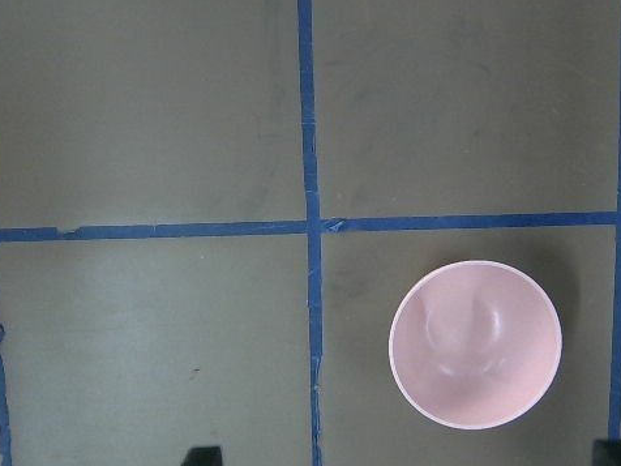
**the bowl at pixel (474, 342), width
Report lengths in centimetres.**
11.8 cm

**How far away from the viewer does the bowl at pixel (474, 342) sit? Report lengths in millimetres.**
It's about 468 mm away.

